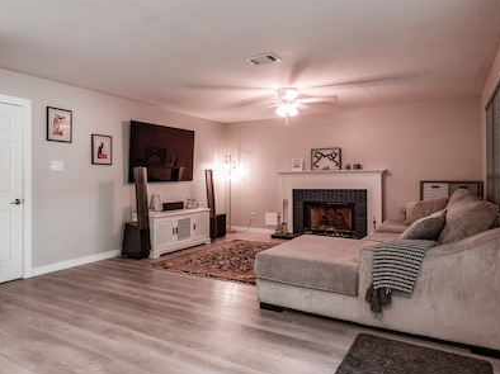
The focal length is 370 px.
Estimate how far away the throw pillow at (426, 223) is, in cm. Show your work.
Endpoints: (400, 238), (445, 219)
True size ≈ 37.6 cm
Size in pixels = √((445 − 400)² + (238 − 219)²) = 49 px
Depth = focal length × true size / size in pixels = 370 × 37.6 / 49 = 283.9 cm
